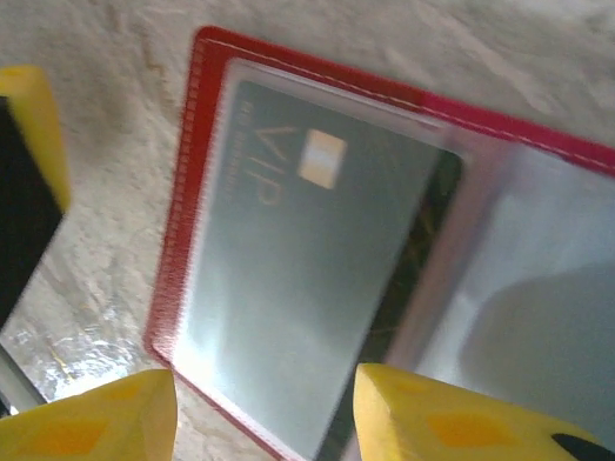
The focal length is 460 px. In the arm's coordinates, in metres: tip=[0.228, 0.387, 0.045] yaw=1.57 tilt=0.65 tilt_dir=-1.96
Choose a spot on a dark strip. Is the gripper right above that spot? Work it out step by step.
Dark strip: pixel (420, 245)
Going straight down, the gripper lands at: (332, 332)
Error right in the picture ~ 0.021 m
Error up in the picture ~ 0.026 m
Picture right, in the arm's axes = (cos(yaw), sin(yaw)) = (cos(1.57), sin(1.57)) = (0.001, 1.000)
Picture up, in the arm's axes = (-sin(yaw), cos(yaw)) = (-1.000, 0.001)
Move = error right * picture right + error up * picture up = 0.021 * (0.001, 1.000) + 0.026 * (-1.000, 0.001) = (-0.026, 0.021) m
Goal = tip + move = (0.228, 0.387) + (-0.026, 0.021) = (0.202, 0.408) m
Length of the move = sqrt((-0.026)**2 + 0.021**2) = 0.033 m
Lined up (within 0.02 m)? 0.033 >= 0.02, so no
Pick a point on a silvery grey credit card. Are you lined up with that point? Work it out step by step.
Silvery grey credit card: pixel (306, 272)
Going straight down, the gripper lands at: (332, 332)
Error right in the picture ~ -0.007 m
Error up in the picture ~ 0.015 m
Picture right, in the arm's axes = (cos(yaw), sin(yaw)) = (cos(1.57), sin(1.57)) = (0.001, 1.000)
Picture up, in the arm's axes = (-sin(yaw), cos(yaw)) = (-1.000, 0.001)
Move = error right * picture right + error up * picture up = -0.007 * (0.001, 1.000) + 0.015 * (-1.000, 0.001) = (-0.015, -0.007) m
Goal = tip + move = (0.228, 0.387) + (-0.015, -0.007) = (0.213, 0.380) m
Length of the move = sqrt((-0.015)**2 + (-0.007)**2) = 0.017 m
Lined up (within 0.02 m)? 0.017 < 0.02, so yes
